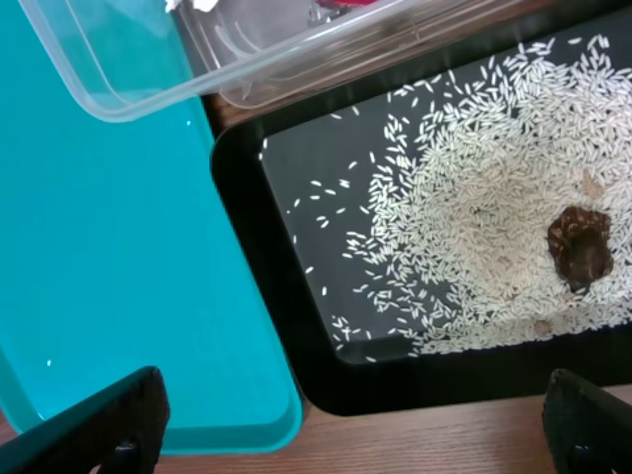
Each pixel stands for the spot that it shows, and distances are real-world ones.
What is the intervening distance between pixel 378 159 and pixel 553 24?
0.360 ft

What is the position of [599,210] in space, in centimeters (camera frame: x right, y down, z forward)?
(15.1, -1.4, 21.4)

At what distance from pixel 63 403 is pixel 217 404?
0.17 m

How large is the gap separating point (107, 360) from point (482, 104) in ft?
1.16

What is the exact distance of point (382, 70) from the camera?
0.23 metres

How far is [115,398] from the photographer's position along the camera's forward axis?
0.263 feet

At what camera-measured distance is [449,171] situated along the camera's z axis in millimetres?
234

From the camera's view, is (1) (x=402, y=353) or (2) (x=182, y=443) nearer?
(1) (x=402, y=353)

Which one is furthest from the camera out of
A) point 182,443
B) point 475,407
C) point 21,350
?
point 21,350

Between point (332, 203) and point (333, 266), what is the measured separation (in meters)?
0.04

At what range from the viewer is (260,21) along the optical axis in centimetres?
24.0

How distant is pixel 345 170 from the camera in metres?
0.25

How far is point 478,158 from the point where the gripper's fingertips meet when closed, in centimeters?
17.3

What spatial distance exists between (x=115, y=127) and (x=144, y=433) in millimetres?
258

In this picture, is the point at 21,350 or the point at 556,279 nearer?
the point at 556,279

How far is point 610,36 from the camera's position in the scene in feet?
0.62

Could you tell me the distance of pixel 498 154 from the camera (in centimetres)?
22.3

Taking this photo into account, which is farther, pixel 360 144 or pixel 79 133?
pixel 79 133

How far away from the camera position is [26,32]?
0.972 feet

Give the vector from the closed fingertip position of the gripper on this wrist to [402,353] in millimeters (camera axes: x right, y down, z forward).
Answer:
(50, 44, 189)

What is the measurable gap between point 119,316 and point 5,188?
13.0 cm

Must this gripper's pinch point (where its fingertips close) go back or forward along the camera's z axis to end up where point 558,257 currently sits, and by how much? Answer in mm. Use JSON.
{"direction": "forward", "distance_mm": 124}

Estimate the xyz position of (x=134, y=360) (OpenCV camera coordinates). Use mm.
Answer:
(-148, 101, 365)

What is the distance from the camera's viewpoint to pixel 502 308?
0.25 m

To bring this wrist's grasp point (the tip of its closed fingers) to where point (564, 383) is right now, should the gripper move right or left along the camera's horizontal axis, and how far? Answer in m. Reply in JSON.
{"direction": "right", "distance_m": 0.043}

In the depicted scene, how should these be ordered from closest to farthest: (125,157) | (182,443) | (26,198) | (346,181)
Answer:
(346,181)
(125,157)
(26,198)
(182,443)

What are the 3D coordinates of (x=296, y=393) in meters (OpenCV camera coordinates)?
(-0.013, 0.111, 0.305)
